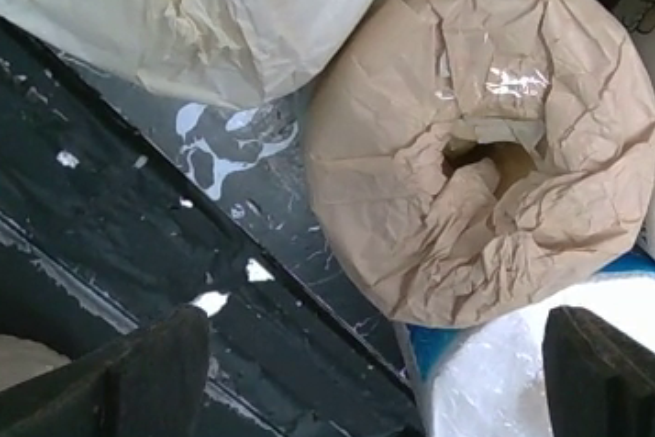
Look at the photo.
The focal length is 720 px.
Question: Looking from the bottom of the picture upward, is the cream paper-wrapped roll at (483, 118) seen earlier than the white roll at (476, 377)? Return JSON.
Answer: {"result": "no"}

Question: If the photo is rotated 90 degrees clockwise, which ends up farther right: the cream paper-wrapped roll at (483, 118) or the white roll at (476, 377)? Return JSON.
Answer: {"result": "the cream paper-wrapped roll"}

